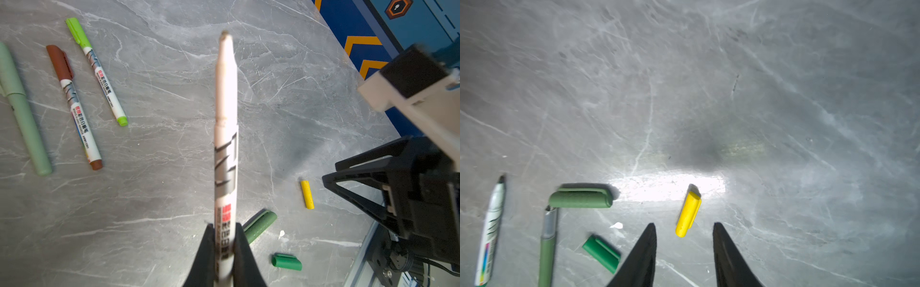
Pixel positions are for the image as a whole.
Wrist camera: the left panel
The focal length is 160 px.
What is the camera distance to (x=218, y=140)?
0.065m

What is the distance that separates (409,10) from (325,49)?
0.196 m

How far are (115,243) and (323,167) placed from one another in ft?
1.083

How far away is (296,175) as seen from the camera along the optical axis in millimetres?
273

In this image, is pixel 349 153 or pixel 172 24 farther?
pixel 349 153

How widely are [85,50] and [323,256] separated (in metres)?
0.423

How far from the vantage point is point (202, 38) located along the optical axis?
276mm

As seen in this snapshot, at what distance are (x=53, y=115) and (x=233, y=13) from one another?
1.079ft

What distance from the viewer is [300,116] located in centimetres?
31.4

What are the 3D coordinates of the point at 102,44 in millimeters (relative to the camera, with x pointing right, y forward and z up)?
(-161, 211, 119)

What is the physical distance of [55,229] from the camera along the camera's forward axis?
0.150 m

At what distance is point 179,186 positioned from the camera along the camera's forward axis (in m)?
0.200

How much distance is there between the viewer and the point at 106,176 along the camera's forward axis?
0.574 ft

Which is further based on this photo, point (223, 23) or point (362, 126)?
point (362, 126)

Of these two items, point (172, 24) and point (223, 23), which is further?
point (223, 23)

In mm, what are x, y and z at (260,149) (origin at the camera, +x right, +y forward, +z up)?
(58, 260, -13)

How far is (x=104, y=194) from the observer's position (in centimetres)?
17.0

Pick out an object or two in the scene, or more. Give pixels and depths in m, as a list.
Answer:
- white pen (224,118): 0.063 m
